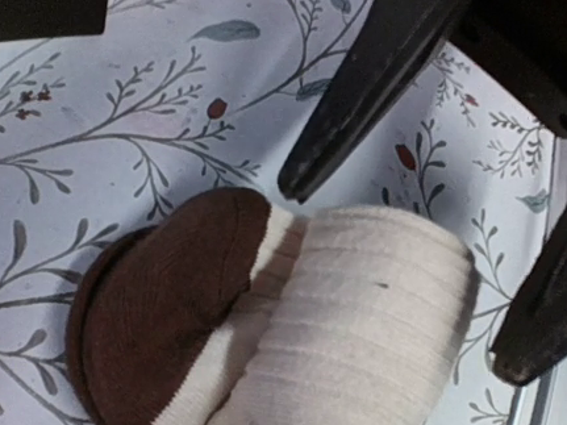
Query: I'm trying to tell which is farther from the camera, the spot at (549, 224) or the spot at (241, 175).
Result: the spot at (549, 224)
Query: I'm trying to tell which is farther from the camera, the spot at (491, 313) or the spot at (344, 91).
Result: the spot at (491, 313)
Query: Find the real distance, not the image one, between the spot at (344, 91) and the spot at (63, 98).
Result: 3.4 in
